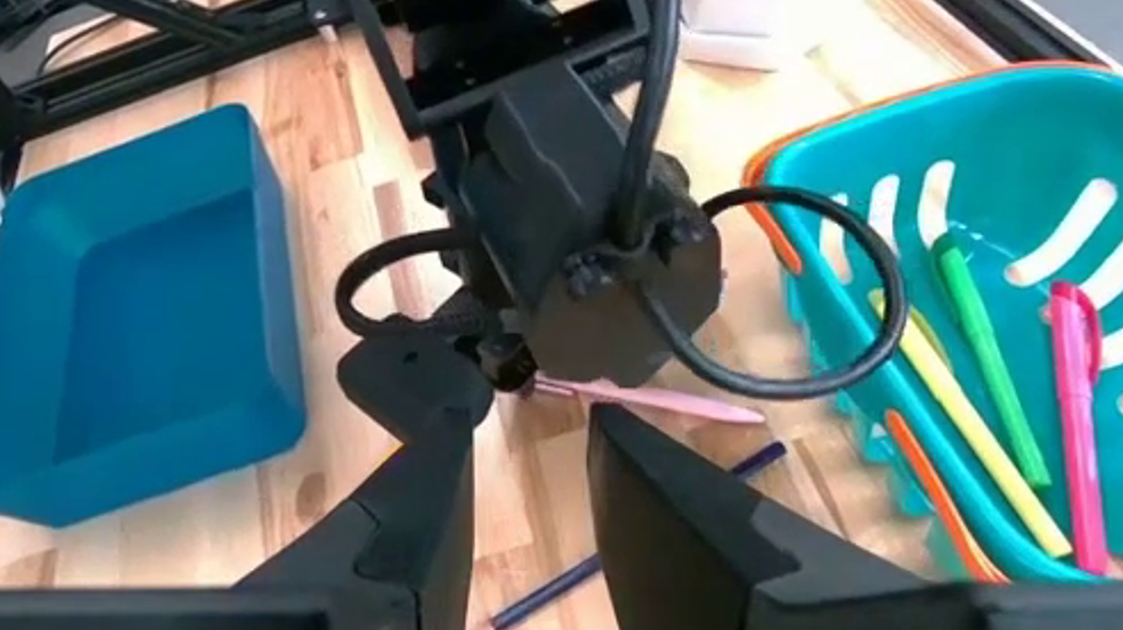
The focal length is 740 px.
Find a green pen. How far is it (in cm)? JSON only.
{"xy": [959, 286], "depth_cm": 36.8}
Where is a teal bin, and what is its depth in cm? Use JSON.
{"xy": [131, 382], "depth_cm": 48.7}
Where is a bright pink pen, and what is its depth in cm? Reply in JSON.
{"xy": [1071, 307], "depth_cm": 34.3}
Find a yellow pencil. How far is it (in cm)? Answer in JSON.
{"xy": [918, 350], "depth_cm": 35.7}
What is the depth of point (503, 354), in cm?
29.7
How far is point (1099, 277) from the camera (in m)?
0.342
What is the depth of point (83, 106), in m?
0.686
